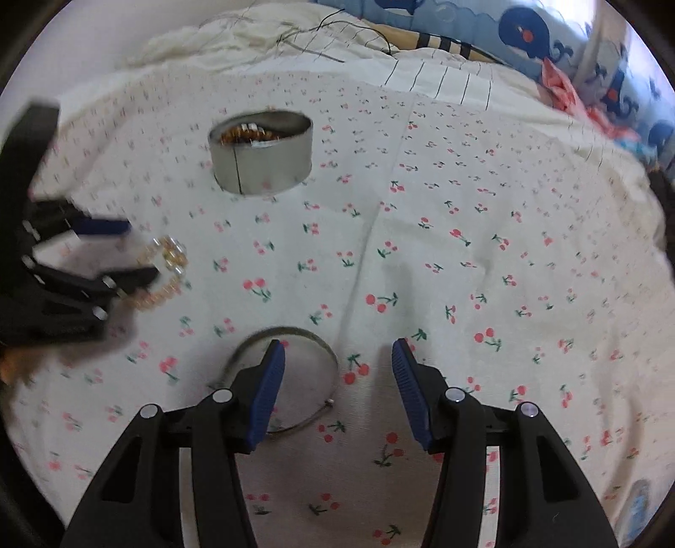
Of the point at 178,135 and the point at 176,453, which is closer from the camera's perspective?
the point at 176,453

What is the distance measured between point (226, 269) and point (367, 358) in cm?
10.6

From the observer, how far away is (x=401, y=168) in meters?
0.226

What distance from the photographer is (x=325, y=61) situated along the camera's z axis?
0.459m

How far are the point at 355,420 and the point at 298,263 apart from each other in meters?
0.100

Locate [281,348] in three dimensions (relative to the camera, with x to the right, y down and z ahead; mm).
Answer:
(-25, 29, 110)

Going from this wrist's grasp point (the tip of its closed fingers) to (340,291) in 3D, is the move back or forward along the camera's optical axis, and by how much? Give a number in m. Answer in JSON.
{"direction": "forward", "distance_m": 0.026}

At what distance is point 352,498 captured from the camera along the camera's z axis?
0.089 m

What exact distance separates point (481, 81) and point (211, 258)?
0.653 m

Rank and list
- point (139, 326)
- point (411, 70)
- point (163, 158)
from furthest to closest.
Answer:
point (411, 70) → point (163, 158) → point (139, 326)

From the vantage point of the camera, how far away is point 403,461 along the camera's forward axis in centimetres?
9.9

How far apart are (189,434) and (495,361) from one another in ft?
0.509

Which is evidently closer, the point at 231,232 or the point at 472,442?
the point at 472,442

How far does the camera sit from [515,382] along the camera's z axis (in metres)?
0.121

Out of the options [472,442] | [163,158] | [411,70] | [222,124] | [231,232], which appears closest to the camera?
[472,442]

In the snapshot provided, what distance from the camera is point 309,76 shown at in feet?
1.274

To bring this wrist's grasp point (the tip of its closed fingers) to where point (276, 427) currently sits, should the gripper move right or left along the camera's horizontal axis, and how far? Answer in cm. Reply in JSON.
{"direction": "left", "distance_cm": 3.1}

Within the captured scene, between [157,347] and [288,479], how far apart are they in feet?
0.359

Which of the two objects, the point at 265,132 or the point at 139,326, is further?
the point at 265,132

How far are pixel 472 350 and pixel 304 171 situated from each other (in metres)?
0.198

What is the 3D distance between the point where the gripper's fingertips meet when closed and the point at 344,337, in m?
0.012

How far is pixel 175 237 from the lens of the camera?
6.80 inches

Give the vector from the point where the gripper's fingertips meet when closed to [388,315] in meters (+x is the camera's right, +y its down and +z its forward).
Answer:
(0.027, -0.018, 0.016)

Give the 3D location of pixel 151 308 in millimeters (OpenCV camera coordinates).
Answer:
(-128, 17, 143)

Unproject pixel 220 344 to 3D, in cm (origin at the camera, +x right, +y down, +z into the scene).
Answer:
(-6.8, 3.5, 13.5)

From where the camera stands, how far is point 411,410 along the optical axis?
82 mm

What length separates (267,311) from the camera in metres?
0.148
